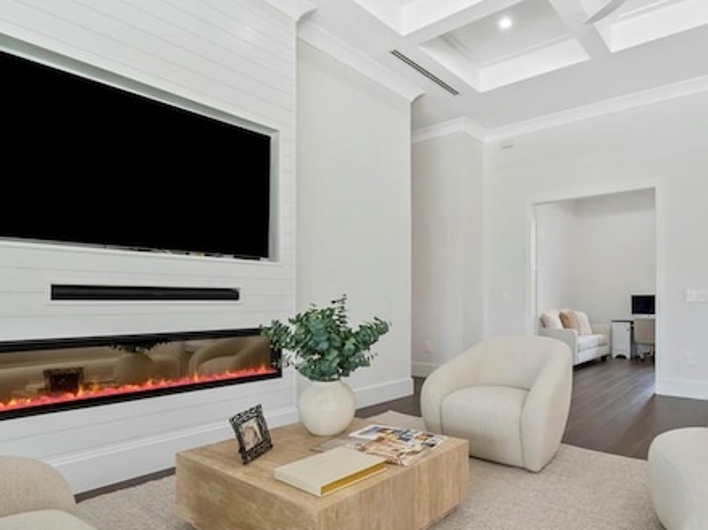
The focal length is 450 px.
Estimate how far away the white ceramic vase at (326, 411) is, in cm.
203.1
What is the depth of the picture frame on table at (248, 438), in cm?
179.2
